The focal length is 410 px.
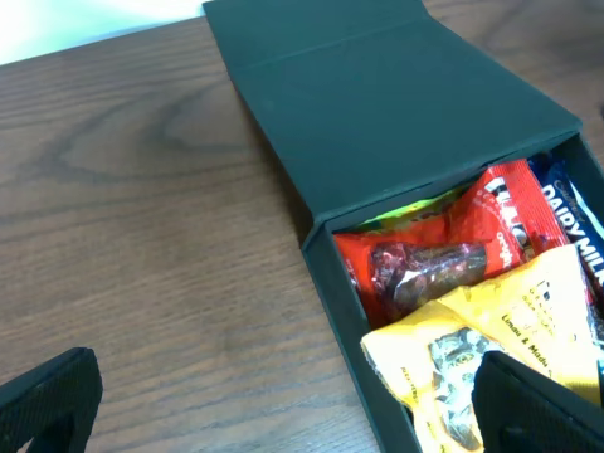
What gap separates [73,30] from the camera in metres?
0.35

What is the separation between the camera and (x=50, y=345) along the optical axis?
0.28 meters

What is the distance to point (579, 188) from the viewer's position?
30.1cm

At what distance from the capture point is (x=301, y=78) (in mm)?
338

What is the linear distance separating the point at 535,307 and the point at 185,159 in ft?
0.89

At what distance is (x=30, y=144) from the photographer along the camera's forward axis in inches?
12.47

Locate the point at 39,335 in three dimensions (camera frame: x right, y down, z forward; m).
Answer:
(-0.189, 0.078, 0.283)

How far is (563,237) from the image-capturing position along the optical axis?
11.23 inches

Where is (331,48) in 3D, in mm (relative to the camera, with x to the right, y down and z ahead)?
(26, -159, 366)

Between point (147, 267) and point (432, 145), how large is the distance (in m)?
0.22

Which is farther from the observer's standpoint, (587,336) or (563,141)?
(563,141)

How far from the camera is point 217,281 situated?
0.31m

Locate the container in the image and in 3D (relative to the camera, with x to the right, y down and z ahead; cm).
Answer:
(407, 113), at (7.6, -8.2, 30.1)

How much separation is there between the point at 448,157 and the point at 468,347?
0.389ft

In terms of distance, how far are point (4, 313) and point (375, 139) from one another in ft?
0.96

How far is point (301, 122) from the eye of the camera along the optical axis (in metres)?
0.30

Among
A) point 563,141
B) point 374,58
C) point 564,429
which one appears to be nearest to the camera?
point 564,429

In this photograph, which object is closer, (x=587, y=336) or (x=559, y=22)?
(x=587, y=336)
